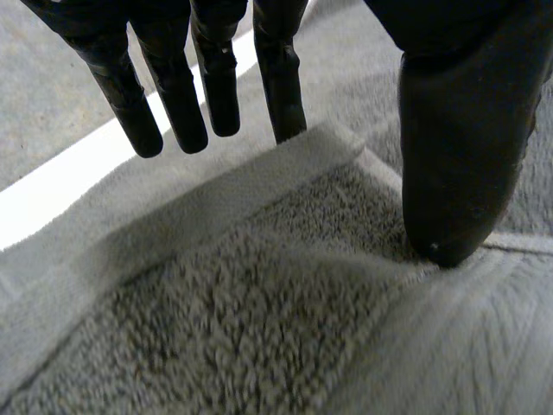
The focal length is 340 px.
Looking through the camera, point (x=22, y=57) is about 43.7 cm away.
Point (x=63, y=154) sits 47.0 cm from the camera.
The distance from the camera to point (x=105, y=101) is 51.4 cm.
By my estimate, point (x=24, y=32) is 43.4 cm from the camera.
The distance separating point (x=105, y=101) and point (x=24, y=32) is roughly 12.0 cm.
